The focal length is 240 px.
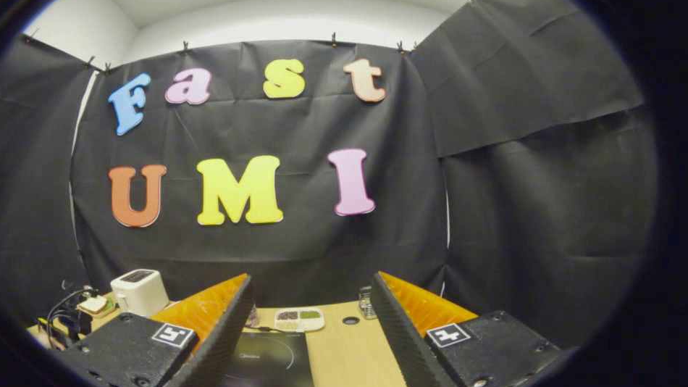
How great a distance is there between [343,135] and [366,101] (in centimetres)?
24.9

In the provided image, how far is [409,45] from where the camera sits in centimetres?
120.5

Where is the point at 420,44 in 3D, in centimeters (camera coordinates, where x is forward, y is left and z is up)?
(105.9, -49.7, 98.2)

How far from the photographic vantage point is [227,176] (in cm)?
89.4

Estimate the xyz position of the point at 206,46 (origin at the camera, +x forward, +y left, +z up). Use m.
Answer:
(0.883, 0.733, 0.944)

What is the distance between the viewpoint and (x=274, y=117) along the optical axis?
0.968 meters

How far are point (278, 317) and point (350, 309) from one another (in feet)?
0.828

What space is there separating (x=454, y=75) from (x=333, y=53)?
0.667 meters

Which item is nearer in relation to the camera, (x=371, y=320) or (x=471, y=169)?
(x=371, y=320)

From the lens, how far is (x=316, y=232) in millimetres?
936

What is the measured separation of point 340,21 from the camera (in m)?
1.519

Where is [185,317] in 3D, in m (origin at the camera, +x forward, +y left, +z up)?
(0.077, 0.073, -0.070)

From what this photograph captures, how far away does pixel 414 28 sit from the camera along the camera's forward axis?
1705 millimetres

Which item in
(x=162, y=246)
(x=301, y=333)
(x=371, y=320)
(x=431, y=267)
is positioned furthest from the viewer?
(x=431, y=267)

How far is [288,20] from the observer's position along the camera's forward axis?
140.1 cm

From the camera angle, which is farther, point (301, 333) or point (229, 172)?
point (229, 172)

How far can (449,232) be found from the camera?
3.272ft

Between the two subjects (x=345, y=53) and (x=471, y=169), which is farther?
(x=345, y=53)

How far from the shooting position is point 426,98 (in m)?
1.085

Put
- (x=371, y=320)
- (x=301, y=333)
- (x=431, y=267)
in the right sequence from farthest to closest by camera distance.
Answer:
1. (x=431, y=267)
2. (x=371, y=320)
3. (x=301, y=333)

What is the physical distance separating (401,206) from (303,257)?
0.484m

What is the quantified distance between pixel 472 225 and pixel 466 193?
0.152 m

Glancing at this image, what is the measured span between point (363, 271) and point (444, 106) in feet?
3.038
